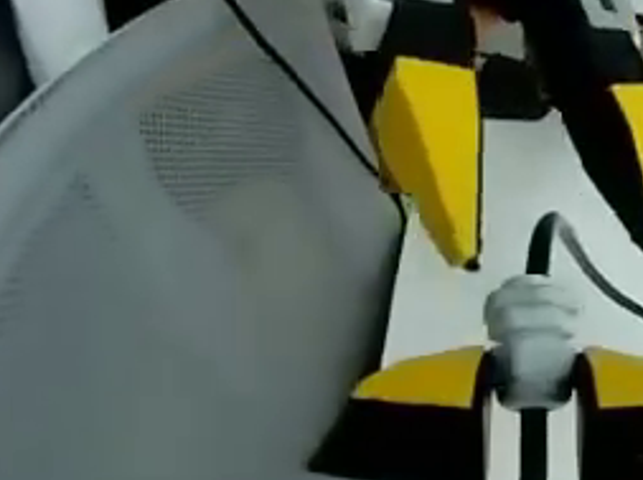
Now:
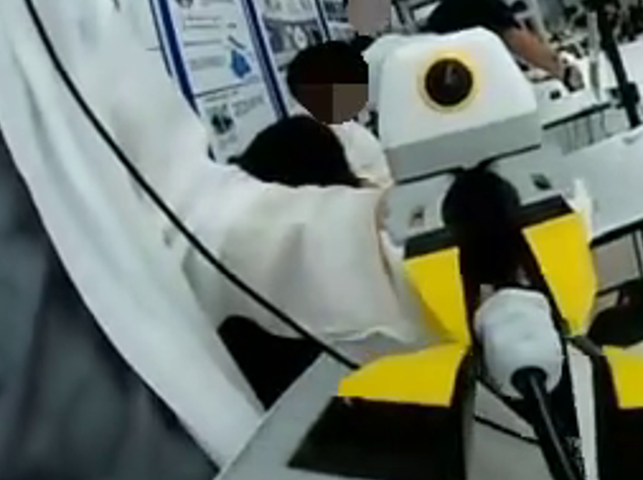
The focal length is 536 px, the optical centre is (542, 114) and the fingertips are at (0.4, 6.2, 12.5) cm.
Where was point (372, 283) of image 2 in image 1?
out of view
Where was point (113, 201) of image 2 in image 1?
out of view
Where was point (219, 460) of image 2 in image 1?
[40, 76]
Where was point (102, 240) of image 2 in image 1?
out of view
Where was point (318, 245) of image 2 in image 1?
out of view
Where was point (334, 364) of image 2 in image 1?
[216, 0]
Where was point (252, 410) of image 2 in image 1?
[102, 21]
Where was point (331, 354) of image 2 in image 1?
out of view
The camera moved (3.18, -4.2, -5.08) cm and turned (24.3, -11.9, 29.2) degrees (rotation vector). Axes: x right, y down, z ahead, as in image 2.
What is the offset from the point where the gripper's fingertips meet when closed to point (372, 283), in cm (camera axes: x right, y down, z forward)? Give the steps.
Match in image 1: out of view, so can't triangulate
Depth by eye: about 33.1 cm
Right of the camera: about -11.3 cm
Down from the camera: about 11.2 cm
Offset = (right, down, depth) - fingertips = (-11.3, 11.2, 33.1) - (0.4, 6.2, 12.5) = (-11.7, 5.0, 20.6) cm
Between the fingers? no
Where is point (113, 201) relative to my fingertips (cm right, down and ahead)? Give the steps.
Match in image 1: out of view, so can't triangulate
Depth by eye: about 23.0 cm
Right of the camera: about -24.4 cm
Down from the camera: about 5.0 cm
Offset = (right, down, depth) - fingertips = (-24.4, 5.0, 23.0) - (0.4, 6.2, 12.5) = (-24.8, -1.2, 10.5) cm
Between the fingers? no
